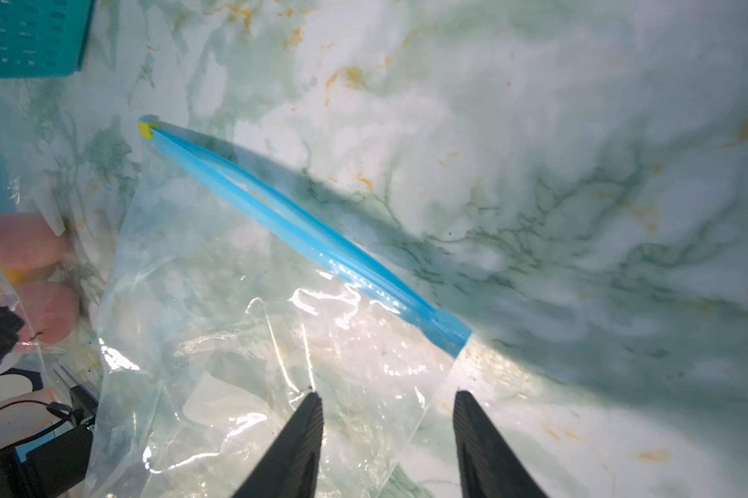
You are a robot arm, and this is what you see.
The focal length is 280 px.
### I need the approach-axis distance from the fingertips to the teal basket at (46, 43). Use mm.
196 mm

### Am I supposed to move up or down in my camera frame to point at the teal basket?
up

